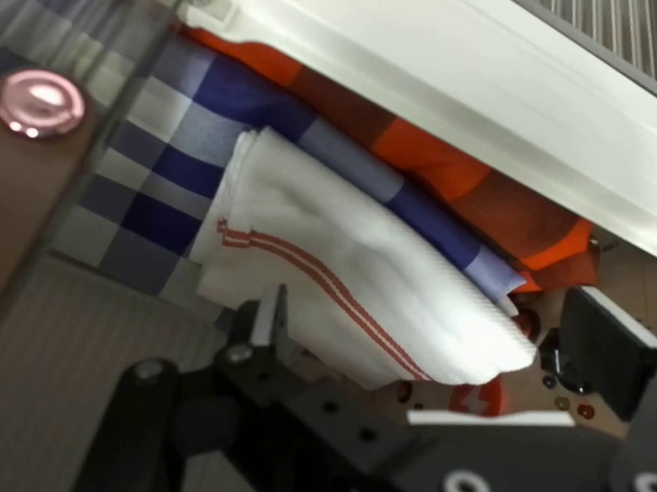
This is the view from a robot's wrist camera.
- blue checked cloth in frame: Yes
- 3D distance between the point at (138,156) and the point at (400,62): 15 cm
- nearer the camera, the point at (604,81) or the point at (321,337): The point at (604,81)
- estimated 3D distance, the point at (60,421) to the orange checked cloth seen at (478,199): 31 cm
